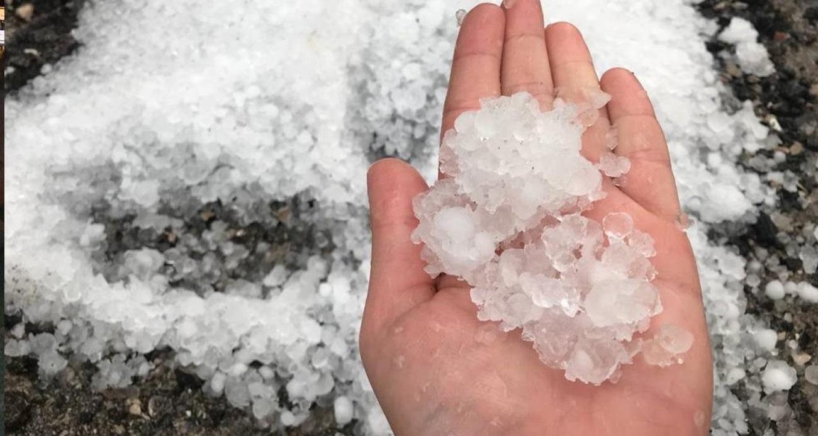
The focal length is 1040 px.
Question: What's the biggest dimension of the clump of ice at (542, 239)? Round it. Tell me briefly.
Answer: Measured end to end, the clump of ice at (542, 239) is approximately 9 cm.

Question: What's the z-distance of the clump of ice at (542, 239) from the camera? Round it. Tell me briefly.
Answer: In this image, the depth of the clump of ice at (542, 239) is roughly 33 cm.

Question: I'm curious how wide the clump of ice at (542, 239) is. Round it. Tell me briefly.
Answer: The estimated width of the clump of ice at (542, 239) is 6 cm.

